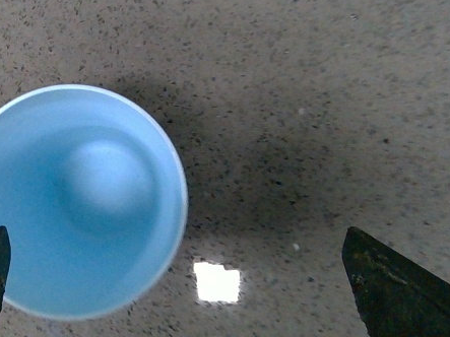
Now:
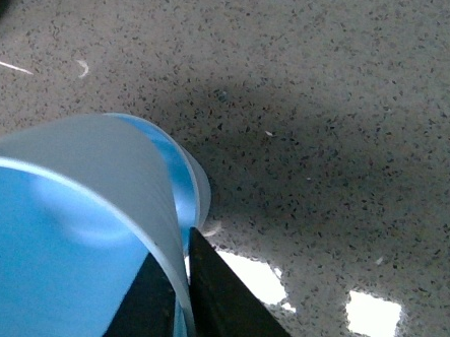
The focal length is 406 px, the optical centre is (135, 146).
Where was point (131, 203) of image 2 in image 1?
moved
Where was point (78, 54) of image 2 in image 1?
out of view
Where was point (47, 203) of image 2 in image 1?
out of view
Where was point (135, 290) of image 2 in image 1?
on the gripper
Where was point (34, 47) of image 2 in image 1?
out of view
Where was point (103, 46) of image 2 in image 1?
out of view
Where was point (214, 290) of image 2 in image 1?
on the gripper
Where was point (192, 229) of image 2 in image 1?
on the gripper
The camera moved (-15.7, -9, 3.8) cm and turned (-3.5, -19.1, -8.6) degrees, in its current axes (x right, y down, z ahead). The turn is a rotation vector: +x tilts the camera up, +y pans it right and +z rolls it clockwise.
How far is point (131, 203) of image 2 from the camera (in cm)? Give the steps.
Same point in image 1: it moved, so can't triangulate
Estimated depth: about 8.0 cm
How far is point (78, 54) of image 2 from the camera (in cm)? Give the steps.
Same point in image 1: out of view, so can't triangulate
Estimated depth: about 27.8 cm
